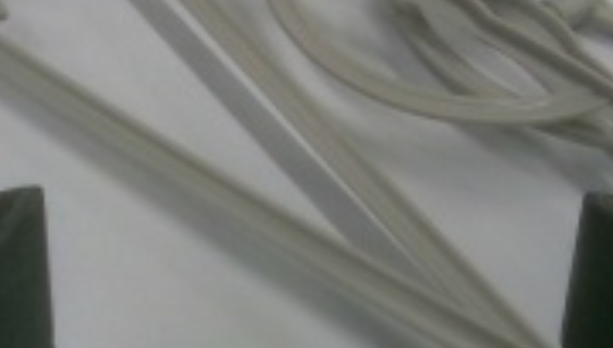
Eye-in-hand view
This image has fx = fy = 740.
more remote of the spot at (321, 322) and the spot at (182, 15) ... The spot at (182, 15)
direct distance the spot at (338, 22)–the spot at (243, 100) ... 0.05 m
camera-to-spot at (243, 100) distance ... 0.24 m
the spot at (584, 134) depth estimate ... 0.23 m
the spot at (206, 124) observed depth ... 0.23 m
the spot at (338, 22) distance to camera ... 0.27 m
